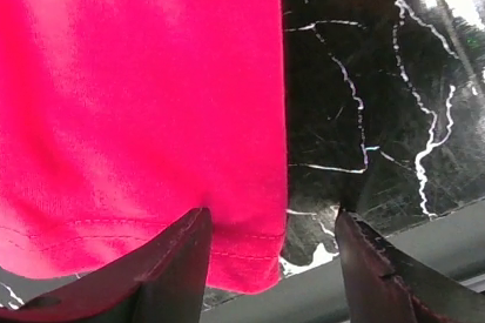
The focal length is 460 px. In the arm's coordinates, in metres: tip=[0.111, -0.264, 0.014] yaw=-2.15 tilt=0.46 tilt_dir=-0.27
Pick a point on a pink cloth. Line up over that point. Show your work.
Pink cloth: pixel (94, 80)
Going straight down, the gripper lands at: (274, 226)
Gap right in the picture ~ -0.055 m
Gap up in the picture ~ 0.045 m
Picture right, in the arm's axes = (cos(yaw), sin(yaw)) = (cos(-2.15), sin(-2.15)) = (-0.547, -0.837)
Picture up, in the arm's axes = (-sin(yaw), cos(yaw)) = (0.837, -0.547)
Move = gap right * picture right + gap up * picture up = -0.055 * (-0.547, -0.837) + 0.045 * (0.837, -0.547) = (0.068, 0.021) m
New position = tip + move = (0.111, -0.264) + (0.068, 0.021) = (0.179, -0.243) m
Length of the move = sqrt(0.068**2 + 0.021**2) = 0.071 m
Lined up already (within 0.02 m)? 0.071 >= 0.02, so no
